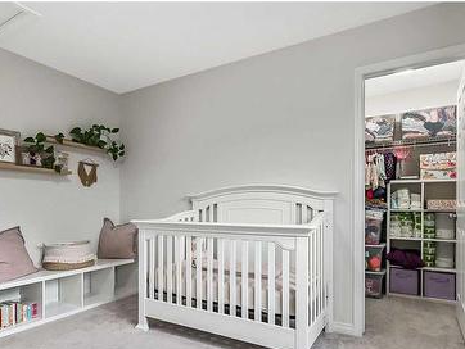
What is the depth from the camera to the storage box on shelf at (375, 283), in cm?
327.0
